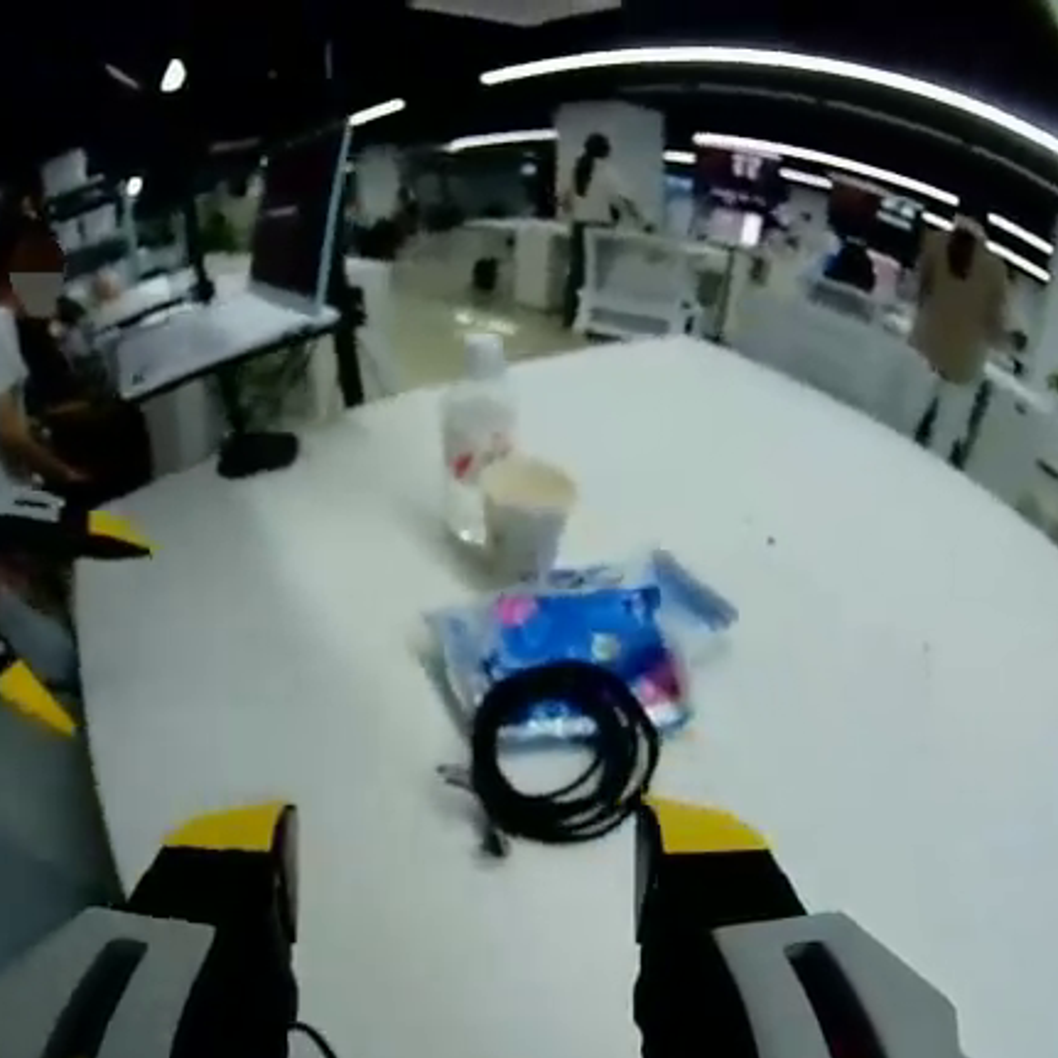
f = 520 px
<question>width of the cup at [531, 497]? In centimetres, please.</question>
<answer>5.8</answer>
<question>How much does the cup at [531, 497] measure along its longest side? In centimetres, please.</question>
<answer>9.4</answer>
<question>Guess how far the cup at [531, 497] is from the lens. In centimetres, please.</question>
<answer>39.0</answer>
